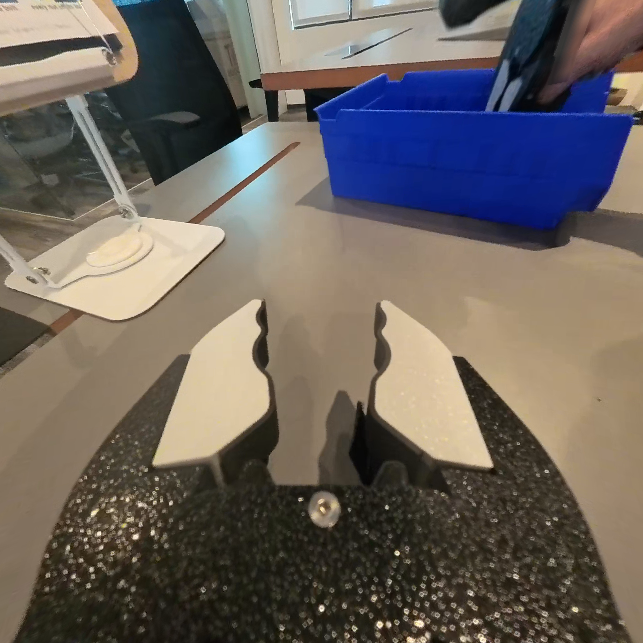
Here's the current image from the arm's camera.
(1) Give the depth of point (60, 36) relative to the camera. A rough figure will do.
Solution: Roughly 24cm
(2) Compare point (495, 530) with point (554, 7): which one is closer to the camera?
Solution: Point (495, 530)
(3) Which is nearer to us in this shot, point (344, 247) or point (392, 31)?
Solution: Point (344, 247)
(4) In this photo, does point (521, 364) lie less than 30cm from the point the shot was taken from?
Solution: Yes
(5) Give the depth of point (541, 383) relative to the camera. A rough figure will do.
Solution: Roughly 18cm
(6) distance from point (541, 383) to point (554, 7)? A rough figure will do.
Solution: Roughly 29cm
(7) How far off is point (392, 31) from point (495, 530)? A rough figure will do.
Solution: Roughly 171cm
